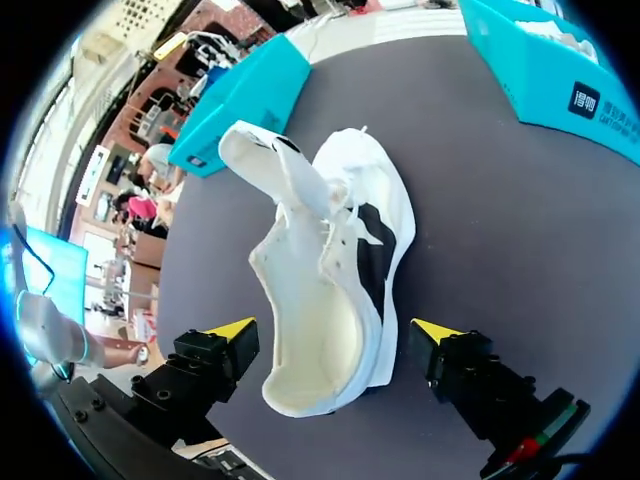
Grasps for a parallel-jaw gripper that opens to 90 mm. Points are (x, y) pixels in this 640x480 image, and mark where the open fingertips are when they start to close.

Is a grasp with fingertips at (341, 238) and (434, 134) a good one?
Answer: No

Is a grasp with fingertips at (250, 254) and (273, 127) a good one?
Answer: Yes

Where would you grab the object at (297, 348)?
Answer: [[258, 194], [286, 122]]

